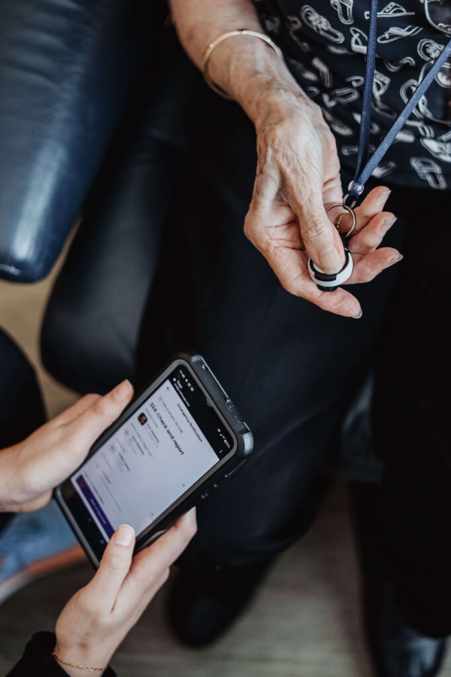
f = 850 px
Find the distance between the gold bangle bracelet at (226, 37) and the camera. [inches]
26.2
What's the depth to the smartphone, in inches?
24.0
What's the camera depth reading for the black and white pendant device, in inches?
22.6
